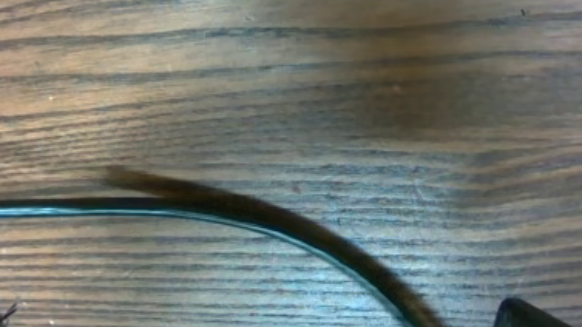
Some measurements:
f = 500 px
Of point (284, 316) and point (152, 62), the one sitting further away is point (284, 316).
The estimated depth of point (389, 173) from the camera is 12 cm.
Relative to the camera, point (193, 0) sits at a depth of 11 cm.
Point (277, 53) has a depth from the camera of 12 cm.
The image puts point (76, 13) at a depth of 12 cm.
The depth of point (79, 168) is 13 cm.
